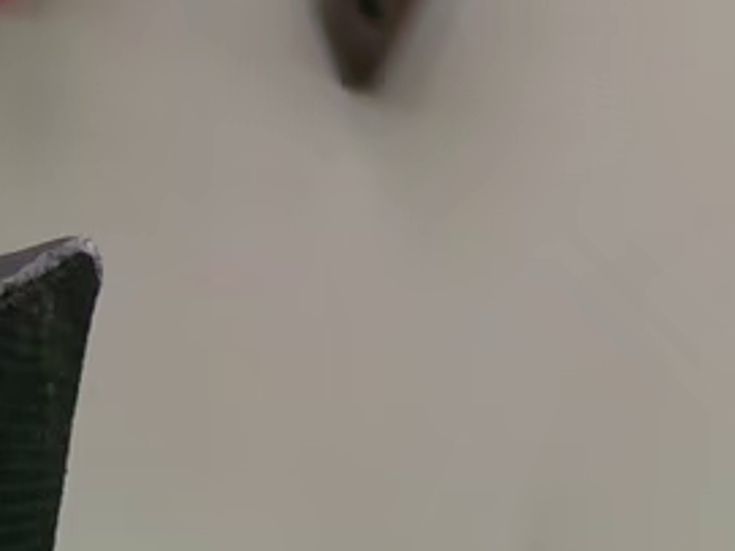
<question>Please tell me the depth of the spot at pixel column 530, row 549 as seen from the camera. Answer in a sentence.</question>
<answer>The spot at pixel column 530, row 549 sits 8.2 inches from the camera.</answer>
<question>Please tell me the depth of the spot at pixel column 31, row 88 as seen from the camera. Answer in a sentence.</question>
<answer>The spot at pixel column 31, row 88 sits 8.8 inches from the camera.</answer>
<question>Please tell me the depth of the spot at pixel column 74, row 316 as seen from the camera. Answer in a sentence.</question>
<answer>The spot at pixel column 74, row 316 sits 3.8 inches from the camera.</answer>
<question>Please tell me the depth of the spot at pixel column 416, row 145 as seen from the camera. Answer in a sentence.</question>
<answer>The spot at pixel column 416, row 145 sits 9.1 inches from the camera.</answer>
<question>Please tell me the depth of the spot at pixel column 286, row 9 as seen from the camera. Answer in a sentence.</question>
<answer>The spot at pixel column 286, row 9 sits 9.3 inches from the camera.</answer>
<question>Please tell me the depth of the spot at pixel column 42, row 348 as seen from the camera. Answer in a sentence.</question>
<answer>The spot at pixel column 42, row 348 sits 3.5 inches from the camera.</answer>
